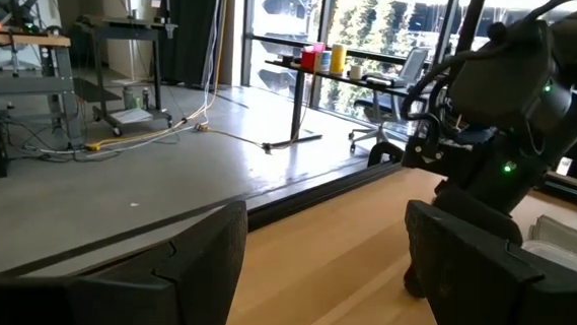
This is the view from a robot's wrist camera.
[request] Could you estimate how far the surface at [53, 254] is from the camera?
Options: 1.51 metres | 2.44 metres
[reply] 1.51 metres
[request] Could you estimate how far the surface at [329, 126] is from the camera?
Options: 2.40 metres | 3.71 metres
[reply] 3.71 metres
[request] Could you estimate how far the surface at [119, 121] is from the camera?
Options: 2.82 metres | 9.30 metres | 1.55 metres | 5.12 metres
[reply] 2.82 metres
[request] Could you estimate how far the surface at [310, 164] is from the camera?
Options: 2.71 metres | 4.57 metres | 1.60 metres
[reply] 2.71 metres
[request] Could you estimate how far the surface at [299, 225] is from the camera?
Options: 0.44 metres | 0.27 metres
[reply] 0.44 metres
[request] Could you estimate how far the surface at [231, 122] is from the camera?
Options: 3.45 metres | 1.62 metres
[reply] 3.45 metres
[request] How far back from the lens is the surface at [178, 85]?
Options: 4.53 metres | 6.75 metres | 3.04 metres
[reply] 4.53 metres
